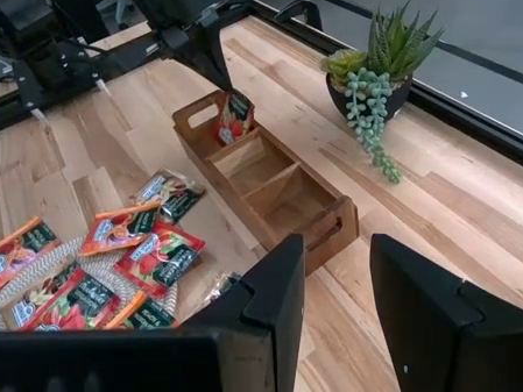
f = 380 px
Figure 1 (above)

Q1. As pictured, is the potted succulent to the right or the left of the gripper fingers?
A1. Right.

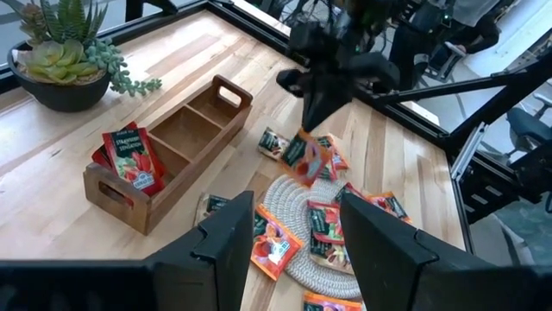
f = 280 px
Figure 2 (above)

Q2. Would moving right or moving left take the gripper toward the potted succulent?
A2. Left.

